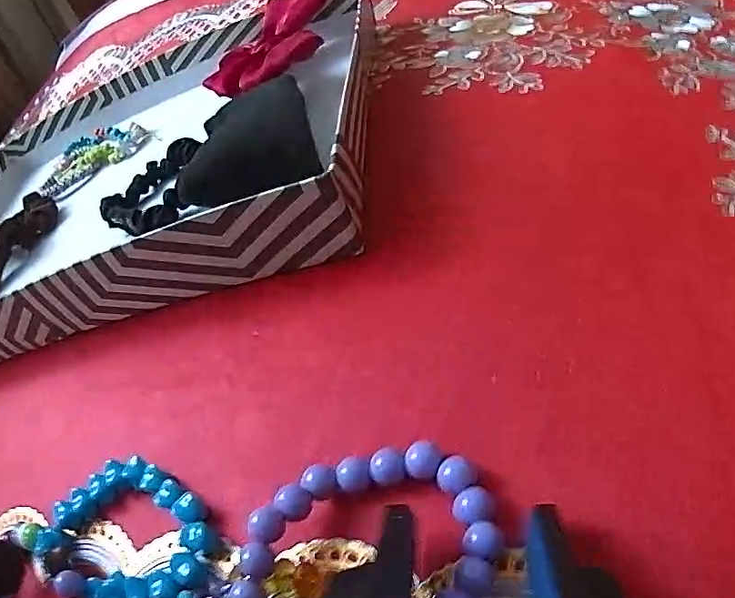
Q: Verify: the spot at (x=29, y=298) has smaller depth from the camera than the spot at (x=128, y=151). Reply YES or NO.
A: YES
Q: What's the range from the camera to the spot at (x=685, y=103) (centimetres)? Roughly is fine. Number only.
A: 21
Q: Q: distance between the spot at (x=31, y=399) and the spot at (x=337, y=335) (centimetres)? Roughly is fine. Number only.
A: 15
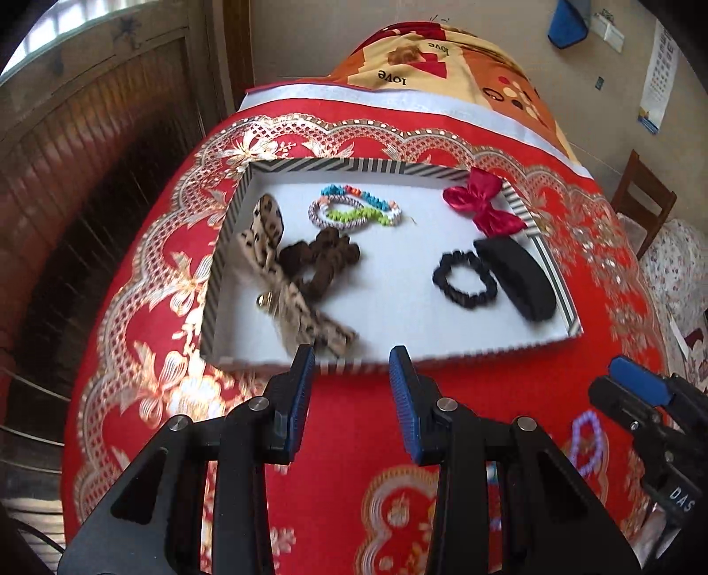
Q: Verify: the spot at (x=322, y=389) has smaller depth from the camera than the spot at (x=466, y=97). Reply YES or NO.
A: YES
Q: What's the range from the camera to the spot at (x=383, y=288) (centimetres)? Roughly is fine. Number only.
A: 24
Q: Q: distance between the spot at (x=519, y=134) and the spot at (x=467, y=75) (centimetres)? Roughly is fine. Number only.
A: 17
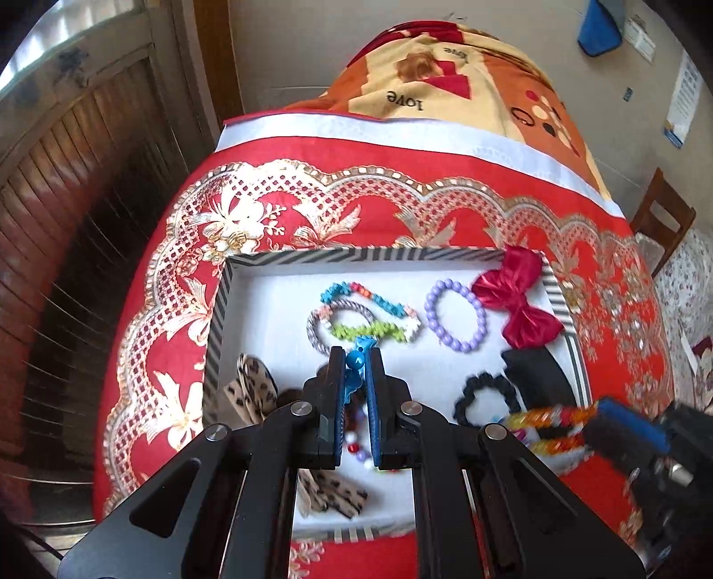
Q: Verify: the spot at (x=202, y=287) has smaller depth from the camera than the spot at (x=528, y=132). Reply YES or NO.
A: YES
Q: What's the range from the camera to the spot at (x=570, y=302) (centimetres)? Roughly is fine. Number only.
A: 27
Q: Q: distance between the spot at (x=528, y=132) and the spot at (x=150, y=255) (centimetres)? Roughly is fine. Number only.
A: 56
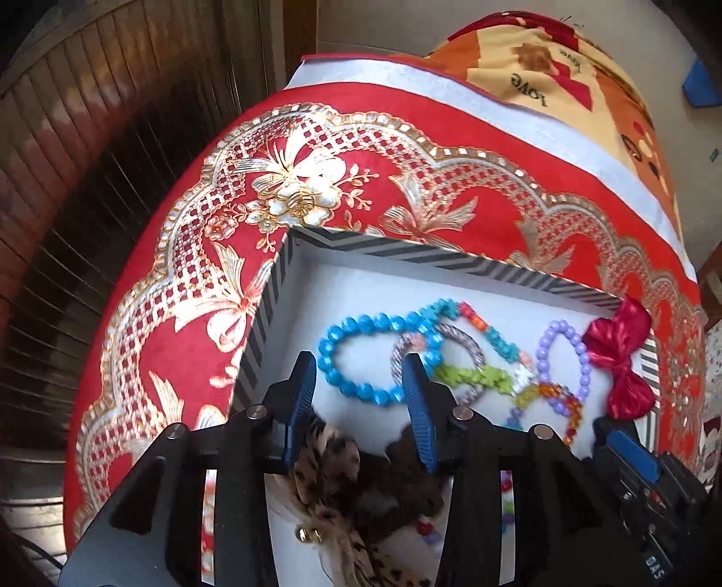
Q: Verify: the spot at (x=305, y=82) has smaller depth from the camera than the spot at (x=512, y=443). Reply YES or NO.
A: NO
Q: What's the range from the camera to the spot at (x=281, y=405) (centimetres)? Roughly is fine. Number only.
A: 8
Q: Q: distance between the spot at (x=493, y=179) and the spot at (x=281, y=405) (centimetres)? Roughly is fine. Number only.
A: 23
